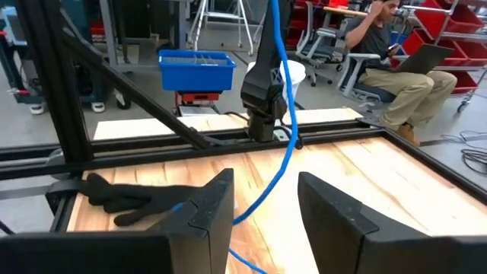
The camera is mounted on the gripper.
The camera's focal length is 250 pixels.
If the end effector travels 16cm straight along where it's pointed, does it stop short of the dark glove? (yes/no)
Yes
gripper to the dark glove: go left or go right?
Left
From the wrist camera's point of view, how high or low is the dark glove relative to the gripper's aim? Roughly is fine.
Down 16cm
